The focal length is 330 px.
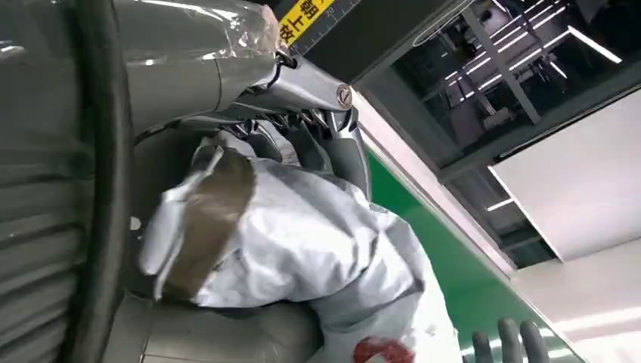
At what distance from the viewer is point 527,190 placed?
2.560 m

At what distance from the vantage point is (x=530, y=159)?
240.8cm

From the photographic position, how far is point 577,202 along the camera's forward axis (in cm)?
249.4

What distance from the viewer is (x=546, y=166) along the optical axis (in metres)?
2.400

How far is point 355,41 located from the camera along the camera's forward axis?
0.316 metres

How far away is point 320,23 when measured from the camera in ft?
1.014

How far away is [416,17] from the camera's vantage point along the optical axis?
0.293 m

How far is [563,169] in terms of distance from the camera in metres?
2.380

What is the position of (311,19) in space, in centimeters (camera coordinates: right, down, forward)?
(-1.4, -15.7, 30.8)

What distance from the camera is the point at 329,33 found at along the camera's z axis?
12.41 inches
